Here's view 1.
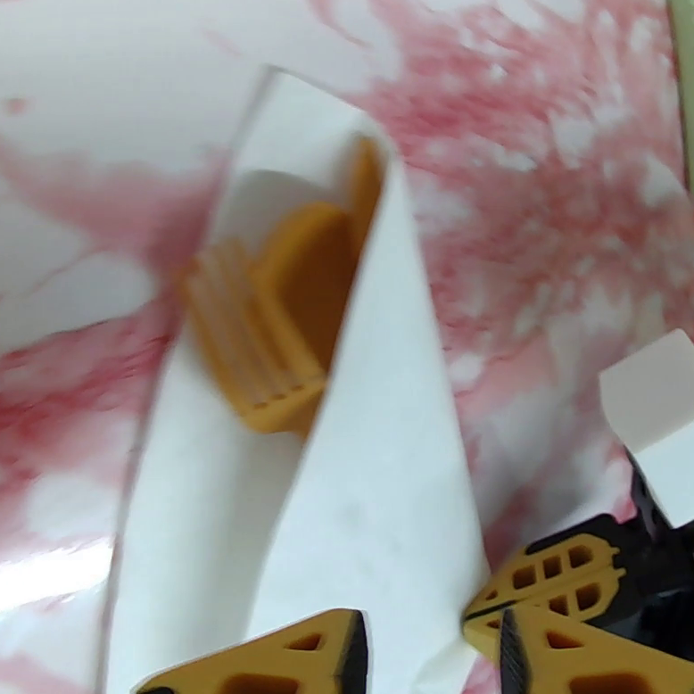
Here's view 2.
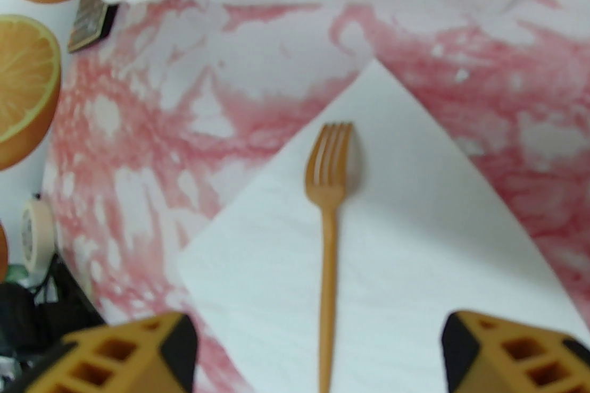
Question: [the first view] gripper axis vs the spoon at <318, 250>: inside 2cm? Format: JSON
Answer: {"estimate": false}

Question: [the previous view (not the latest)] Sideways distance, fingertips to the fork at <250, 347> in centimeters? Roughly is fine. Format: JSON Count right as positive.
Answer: {"right_cm": -3}

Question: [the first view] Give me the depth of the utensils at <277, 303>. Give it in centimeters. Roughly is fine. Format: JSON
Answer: {"estimate_cm": 14}

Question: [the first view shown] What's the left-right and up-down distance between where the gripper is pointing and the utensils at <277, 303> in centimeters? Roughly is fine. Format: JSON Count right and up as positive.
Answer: {"right_cm": -3, "up_cm": 3}

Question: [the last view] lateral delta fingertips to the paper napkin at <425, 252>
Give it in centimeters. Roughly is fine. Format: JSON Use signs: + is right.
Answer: {"right_cm": 5}

